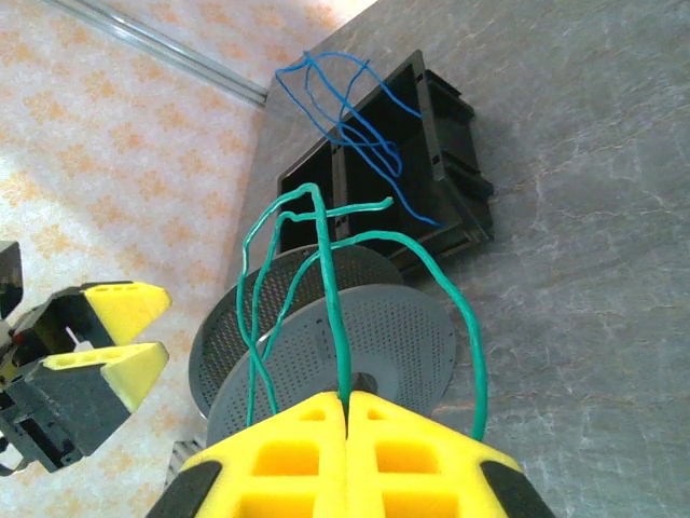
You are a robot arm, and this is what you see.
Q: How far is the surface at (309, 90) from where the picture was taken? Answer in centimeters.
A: roughly 71.2cm
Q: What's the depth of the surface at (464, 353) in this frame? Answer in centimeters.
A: roughly 35.7cm
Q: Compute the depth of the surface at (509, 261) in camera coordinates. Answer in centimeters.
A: roughly 34.5cm
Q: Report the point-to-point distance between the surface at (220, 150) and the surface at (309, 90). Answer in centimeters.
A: roughly 26.7cm
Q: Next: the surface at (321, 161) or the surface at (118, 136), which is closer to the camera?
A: the surface at (321, 161)
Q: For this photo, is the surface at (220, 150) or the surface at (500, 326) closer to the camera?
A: the surface at (500, 326)
